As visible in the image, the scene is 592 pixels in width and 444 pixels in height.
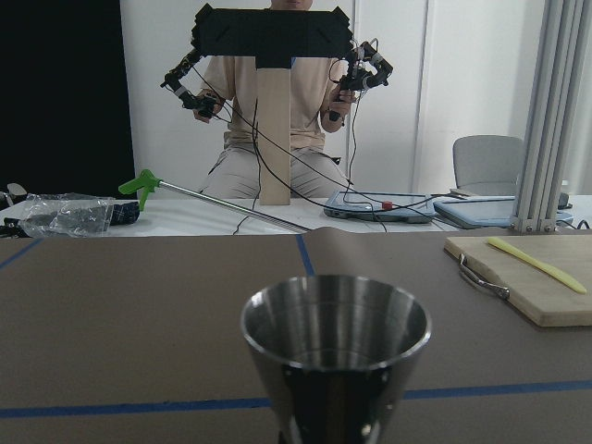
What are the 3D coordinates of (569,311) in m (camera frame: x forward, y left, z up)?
(0.425, -0.271, -0.086)

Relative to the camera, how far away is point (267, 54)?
1.191m

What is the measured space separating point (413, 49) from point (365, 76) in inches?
55.87

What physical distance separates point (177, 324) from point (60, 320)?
0.391 ft

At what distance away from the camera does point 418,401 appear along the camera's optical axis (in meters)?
0.321

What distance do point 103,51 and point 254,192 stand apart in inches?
52.06

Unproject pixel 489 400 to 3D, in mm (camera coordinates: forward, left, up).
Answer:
(323, -146, -132)

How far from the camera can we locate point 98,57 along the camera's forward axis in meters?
2.215

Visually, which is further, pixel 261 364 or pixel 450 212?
pixel 450 212

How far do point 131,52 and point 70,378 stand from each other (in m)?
2.311

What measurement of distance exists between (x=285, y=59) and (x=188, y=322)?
0.953 meters

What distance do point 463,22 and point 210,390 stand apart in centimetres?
275.1

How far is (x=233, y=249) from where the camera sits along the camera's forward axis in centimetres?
63.4

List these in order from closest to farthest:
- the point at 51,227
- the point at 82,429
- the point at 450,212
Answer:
the point at 82,429
the point at 51,227
the point at 450,212

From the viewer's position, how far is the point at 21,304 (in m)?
0.461

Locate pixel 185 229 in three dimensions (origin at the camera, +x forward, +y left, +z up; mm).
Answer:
(1060, 273, -13)

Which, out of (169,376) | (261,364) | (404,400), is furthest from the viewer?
(169,376)

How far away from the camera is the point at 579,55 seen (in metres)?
0.641

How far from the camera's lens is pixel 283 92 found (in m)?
1.227

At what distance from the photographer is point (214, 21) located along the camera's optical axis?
1.158 metres

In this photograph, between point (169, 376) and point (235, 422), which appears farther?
point (169, 376)

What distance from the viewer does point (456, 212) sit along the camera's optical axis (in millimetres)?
1141

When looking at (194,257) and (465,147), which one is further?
(465,147)
